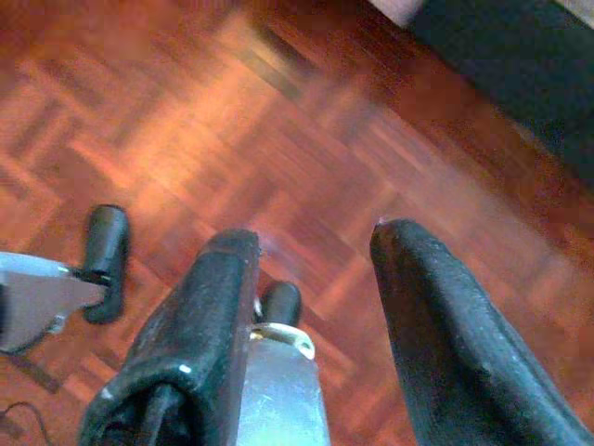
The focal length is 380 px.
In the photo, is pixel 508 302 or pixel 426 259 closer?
pixel 426 259

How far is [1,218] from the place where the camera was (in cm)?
67.2

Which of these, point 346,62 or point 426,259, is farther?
point 346,62

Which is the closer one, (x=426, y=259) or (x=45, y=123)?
(x=426, y=259)

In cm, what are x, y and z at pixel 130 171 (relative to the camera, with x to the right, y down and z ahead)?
(-29.6, -8.7, 66.9)

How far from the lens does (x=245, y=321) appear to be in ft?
0.22

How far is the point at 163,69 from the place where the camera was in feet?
2.17

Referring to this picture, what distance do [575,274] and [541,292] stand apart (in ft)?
0.24

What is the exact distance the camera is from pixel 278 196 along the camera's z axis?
0.67 m

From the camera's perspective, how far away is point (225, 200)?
0.67m

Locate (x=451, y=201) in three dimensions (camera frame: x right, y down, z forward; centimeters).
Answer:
(28.6, -3.4, 67.6)

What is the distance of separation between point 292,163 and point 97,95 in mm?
369

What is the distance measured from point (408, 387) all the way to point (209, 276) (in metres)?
0.04

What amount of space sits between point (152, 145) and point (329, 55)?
357 mm

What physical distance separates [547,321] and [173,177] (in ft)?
2.45

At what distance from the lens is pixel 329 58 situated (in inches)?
26.15

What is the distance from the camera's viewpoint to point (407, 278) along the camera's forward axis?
0.244ft

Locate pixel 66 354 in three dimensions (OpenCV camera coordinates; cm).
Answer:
(-42.1, 24.8, 68.3)

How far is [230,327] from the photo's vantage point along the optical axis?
0.06m

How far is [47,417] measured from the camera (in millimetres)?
690

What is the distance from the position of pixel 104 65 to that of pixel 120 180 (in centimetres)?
20.7
